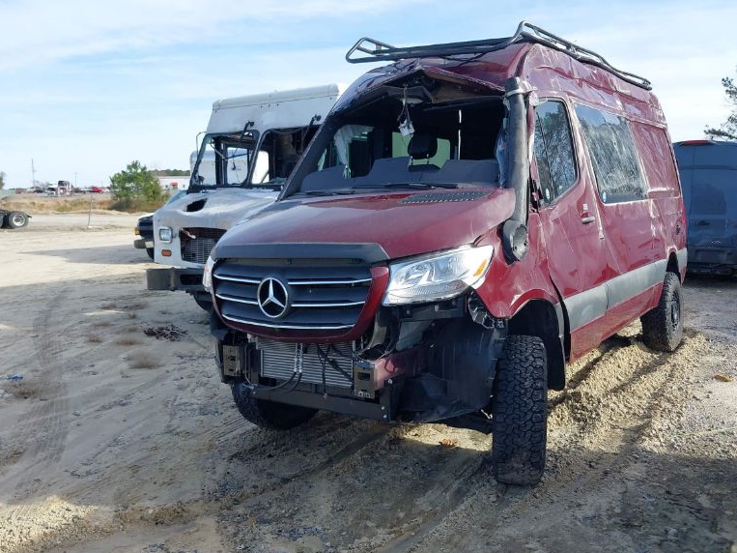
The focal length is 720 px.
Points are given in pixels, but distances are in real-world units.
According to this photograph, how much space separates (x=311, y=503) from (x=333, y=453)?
28.5 inches

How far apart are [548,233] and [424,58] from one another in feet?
5.58

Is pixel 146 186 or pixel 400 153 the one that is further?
pixel 146 186

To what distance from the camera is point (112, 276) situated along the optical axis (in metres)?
14.6

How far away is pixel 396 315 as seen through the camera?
371cm

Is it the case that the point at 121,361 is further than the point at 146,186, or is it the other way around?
the point at 146,186

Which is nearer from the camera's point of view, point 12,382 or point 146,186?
point 12,382

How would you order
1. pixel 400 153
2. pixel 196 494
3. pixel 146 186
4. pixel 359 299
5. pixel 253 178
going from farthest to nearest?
1. pixel 146 186
2. pixel 253 178
3. pixel 400 153
4. pixel 196 494
5. pixel 359 299

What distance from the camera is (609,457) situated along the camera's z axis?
466 centimetres

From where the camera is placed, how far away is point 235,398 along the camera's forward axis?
16.2ft

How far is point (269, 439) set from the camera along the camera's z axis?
516cm

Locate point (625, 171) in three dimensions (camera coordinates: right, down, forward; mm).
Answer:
(2254, -920, 6279)

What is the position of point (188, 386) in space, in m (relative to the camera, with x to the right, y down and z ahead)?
(-1.64, 1.00, 6.59)

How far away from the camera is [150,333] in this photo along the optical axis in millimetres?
8781

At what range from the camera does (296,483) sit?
4428 millimetres

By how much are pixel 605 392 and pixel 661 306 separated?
5.36 ft

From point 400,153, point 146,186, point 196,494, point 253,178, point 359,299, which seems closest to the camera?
point 359,299

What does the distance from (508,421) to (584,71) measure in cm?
332

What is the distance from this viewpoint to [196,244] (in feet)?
29.9

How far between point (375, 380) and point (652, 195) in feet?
14.5

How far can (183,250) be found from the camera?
920 centimetres

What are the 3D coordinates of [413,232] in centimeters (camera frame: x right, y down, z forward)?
(24, -23, 373)

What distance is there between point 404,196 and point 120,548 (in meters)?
2.49
